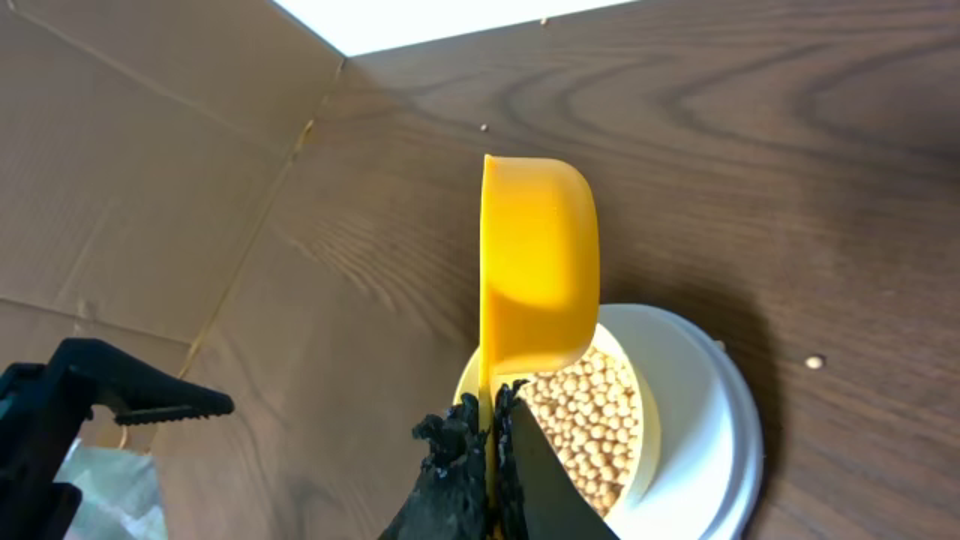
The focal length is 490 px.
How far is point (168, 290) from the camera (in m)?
0.84
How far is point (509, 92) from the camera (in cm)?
51.6
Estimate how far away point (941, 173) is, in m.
0.24
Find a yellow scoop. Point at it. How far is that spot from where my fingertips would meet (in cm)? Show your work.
Where the fingertips would meet: pixel (474, 445), depth ≈ 9.5 cm
Yellow scoop: pixel (537, 215), depth ≈ 10.4 cm
Ahead = object depth − fingertip depth = 10.4 − 9.5 = 0.9 cm
Right of the fingertips ≈ 1.4 cm
Down from the fingertips ≈ -4.6 cm
Straight-line distance = √(ahead² + right² + down²) = √(0.9² + 1.4² + (-4.6)²) = 4.9 cm
